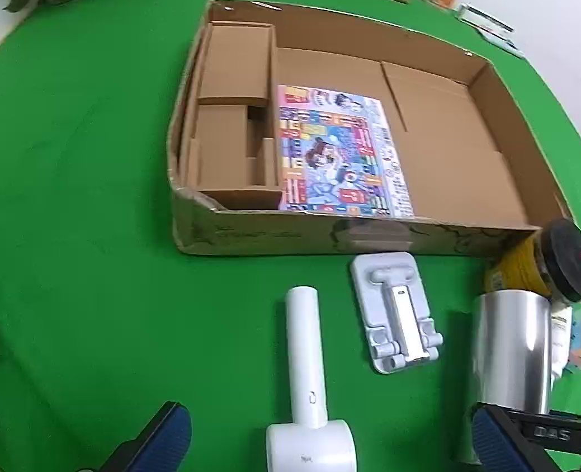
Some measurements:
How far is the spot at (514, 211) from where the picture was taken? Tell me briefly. 38.7 cm from the camera.
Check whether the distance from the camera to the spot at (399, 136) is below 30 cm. Nope.
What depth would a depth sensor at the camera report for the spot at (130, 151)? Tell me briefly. The depth is 33.6 cm.
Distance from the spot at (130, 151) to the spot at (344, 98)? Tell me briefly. roughly 23.5 cm
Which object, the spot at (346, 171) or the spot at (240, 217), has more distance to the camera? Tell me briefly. The spot at (346, 171) is more distant.
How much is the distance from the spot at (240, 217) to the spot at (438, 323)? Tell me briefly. That's roughly 20.6 cm.
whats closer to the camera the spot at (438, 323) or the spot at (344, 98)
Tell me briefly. The spot at (438, 323).
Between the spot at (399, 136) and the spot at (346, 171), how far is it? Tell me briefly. roughly 14.2 cm
